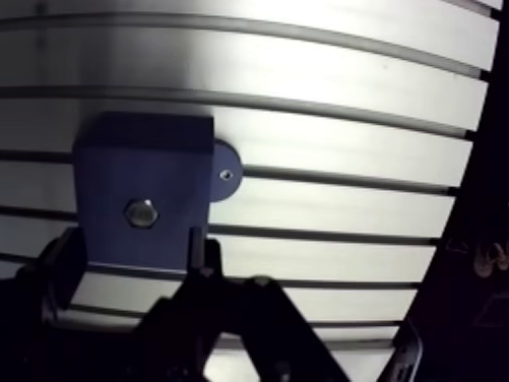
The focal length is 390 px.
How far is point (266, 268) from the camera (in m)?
0.32
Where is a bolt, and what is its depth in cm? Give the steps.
Position in the image: (141, 213)
Endpoints: (133, 201), (149, 227)
Size in pixels = √((149 − 133)² + (227 − 201)²) = 31 px
True size ≈ 1.7 cm
Distance = focal length × true size ÷ size in pixels = 390 × 1.7 ÷ 31 = 21.4 cm
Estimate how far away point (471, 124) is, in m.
0.25
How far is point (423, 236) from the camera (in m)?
0.30
